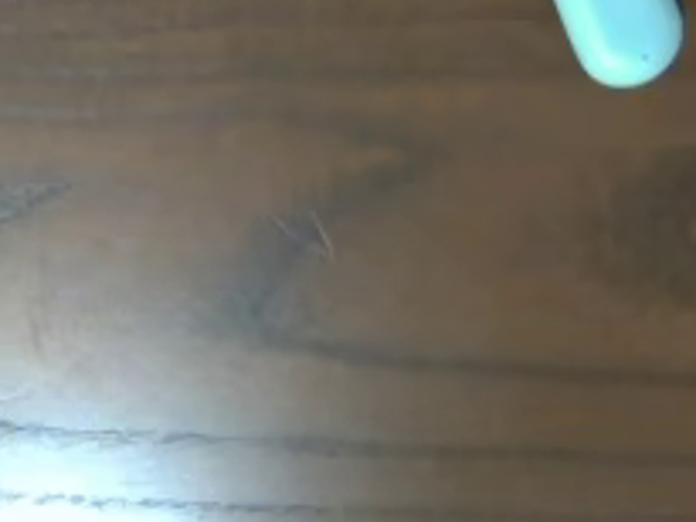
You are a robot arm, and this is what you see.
distance from camera to pixel x=643, y=472 = 28.2 centimeters
Distance (pixel x=314, y=327, pixel x=466, y=154) = 5.3 centimeters
pixel x=443, y=249 observed depth = 26.7 centimeters
distance camera to pixel x=466, y=154 = 26.3 centimeters
